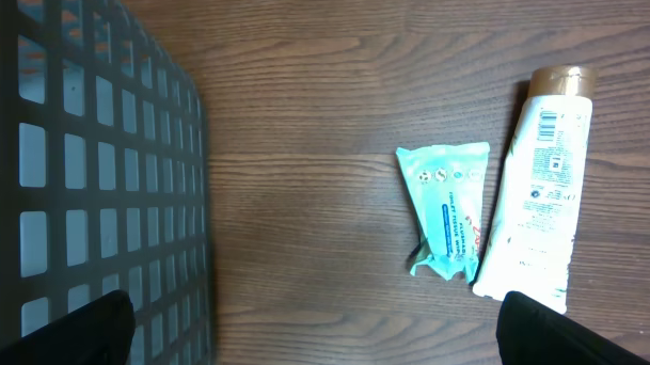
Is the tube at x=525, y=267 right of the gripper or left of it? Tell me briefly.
Right!
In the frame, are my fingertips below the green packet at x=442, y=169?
Yes.
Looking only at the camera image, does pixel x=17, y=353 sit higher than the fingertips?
No.
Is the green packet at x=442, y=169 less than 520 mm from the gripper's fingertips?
yes
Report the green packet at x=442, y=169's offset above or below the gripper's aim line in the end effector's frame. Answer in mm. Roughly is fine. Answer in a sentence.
You'd move 51 mm down.
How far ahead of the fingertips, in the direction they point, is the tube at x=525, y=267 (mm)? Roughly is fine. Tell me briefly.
173 mm in the pointing direction.
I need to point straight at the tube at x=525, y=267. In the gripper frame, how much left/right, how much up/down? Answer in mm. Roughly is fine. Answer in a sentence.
Move 192 mm right and 126 mm down.
